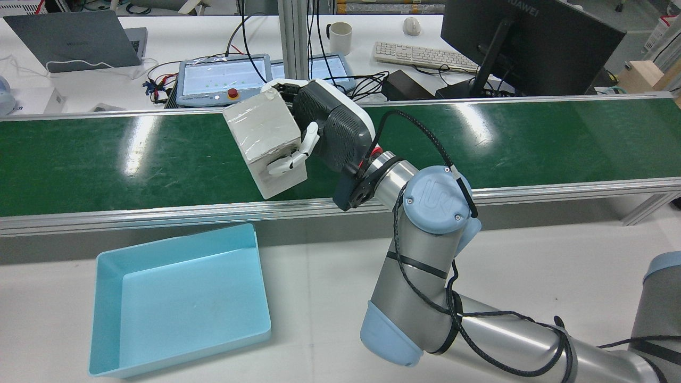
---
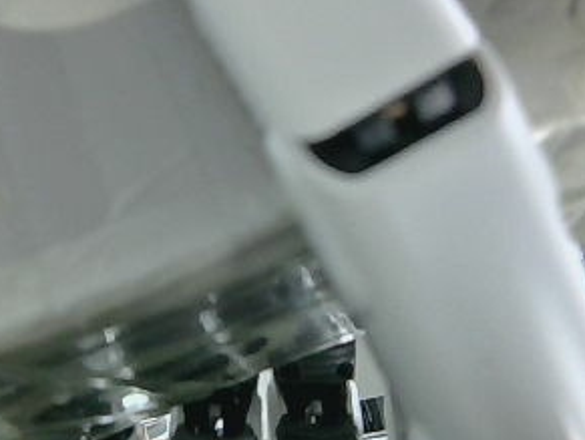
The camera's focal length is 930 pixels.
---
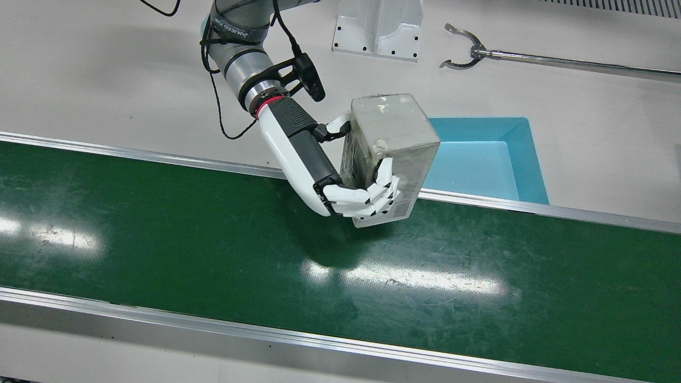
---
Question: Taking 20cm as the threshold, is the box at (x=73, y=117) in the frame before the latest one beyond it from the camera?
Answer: nope

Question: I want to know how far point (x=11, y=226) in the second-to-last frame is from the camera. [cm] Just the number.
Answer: 10.6

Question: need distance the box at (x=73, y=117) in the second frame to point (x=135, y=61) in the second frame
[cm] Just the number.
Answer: 1.0

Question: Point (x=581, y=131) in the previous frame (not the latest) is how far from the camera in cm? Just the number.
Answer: 10.3

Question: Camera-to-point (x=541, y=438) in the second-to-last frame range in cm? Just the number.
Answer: 8.3

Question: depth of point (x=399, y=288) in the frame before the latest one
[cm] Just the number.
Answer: 8.6

